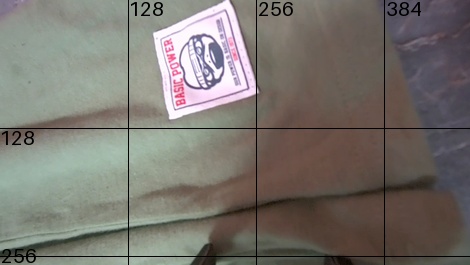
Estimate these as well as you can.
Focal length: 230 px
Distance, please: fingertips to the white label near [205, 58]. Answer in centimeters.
8.3 cm
